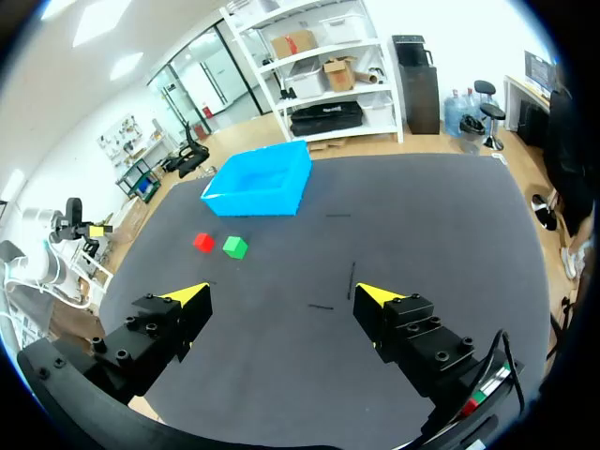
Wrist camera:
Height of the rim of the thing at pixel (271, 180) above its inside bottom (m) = 0.070
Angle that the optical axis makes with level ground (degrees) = 47
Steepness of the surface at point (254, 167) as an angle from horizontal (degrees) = 83
